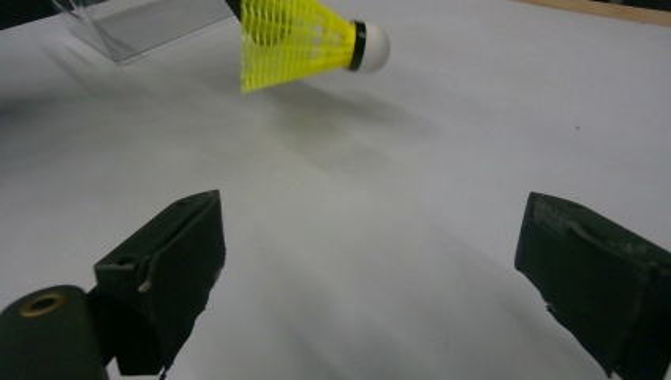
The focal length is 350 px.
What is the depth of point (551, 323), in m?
0.137
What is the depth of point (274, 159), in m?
0.223
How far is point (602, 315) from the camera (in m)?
0.066
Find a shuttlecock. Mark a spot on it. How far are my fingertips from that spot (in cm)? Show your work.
Where the fingertips would meet: at (362, 209), depth ≈ 11.2 cm
Shuttlecock: at (306, 40), depth ≈ 17.8 cm
Forward = object depth − fingertip depth = 17.8 − 11.2 = 6.6 cm
Right of the fingertips ≈ -2.4 cm
Down from the fingertips ≈ -8.4 cm
Straight-line distance = √(forward² + right² + down²) = √(6.6² + (-2.4)² + (-8.4)²) = 10.9 cm
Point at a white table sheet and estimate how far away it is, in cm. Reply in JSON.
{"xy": [356, 206], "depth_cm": 18.9}
